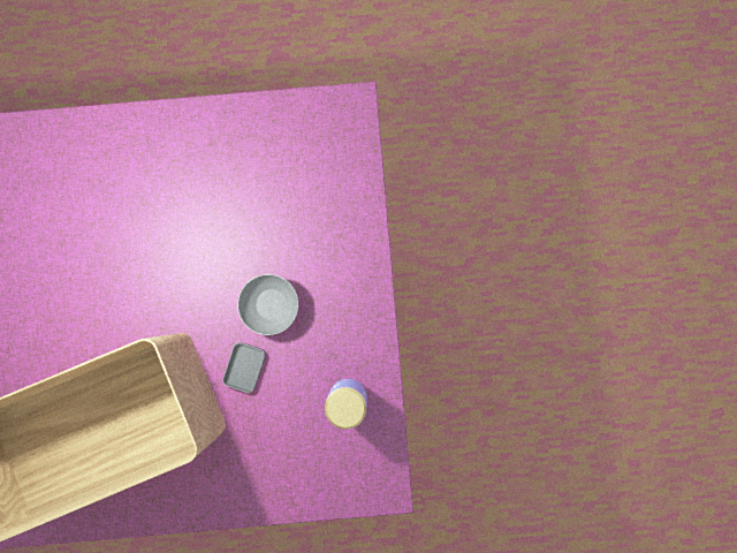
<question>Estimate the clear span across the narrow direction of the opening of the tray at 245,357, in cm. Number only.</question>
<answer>5.4</answer>
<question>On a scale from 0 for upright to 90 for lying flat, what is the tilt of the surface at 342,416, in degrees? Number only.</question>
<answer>90</answer>
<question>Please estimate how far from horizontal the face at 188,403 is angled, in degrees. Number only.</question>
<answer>90</answer>
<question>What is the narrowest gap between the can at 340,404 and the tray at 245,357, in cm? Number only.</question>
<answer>12.8</answer>
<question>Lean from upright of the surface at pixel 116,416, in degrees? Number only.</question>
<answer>90</answer>
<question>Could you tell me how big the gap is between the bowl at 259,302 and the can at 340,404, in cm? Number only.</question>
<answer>12.7</answer>
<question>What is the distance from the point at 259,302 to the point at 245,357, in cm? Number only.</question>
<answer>10.0</answer>
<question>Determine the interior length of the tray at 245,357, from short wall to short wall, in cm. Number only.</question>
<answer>7.5</answer>
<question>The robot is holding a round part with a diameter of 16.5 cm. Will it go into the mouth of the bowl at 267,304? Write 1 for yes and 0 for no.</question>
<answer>0</answer>
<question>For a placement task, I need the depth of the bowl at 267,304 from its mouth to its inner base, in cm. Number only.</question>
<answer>4.2</answer>
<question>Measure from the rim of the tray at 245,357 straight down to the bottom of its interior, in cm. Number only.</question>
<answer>1.5</answer>
